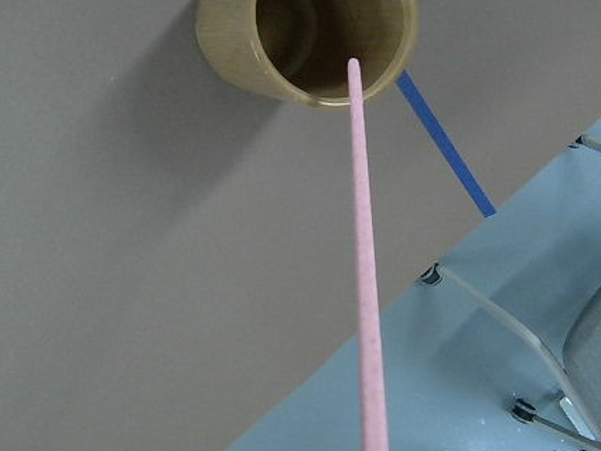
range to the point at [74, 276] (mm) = 413
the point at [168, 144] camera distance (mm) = 410
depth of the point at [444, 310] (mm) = 1518
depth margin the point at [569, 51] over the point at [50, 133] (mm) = 89
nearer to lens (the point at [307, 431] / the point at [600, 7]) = point at [600, 7]
